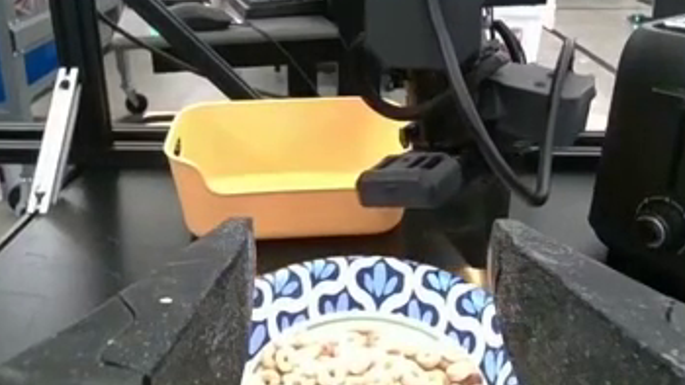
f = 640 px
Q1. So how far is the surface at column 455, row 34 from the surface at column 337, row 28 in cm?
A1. about 75.1 cm

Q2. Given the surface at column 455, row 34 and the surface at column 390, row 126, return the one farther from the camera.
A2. the surface at column 390, row 126

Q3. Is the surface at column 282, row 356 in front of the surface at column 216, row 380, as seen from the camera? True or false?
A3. false

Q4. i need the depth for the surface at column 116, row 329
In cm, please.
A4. about 6.7 cm

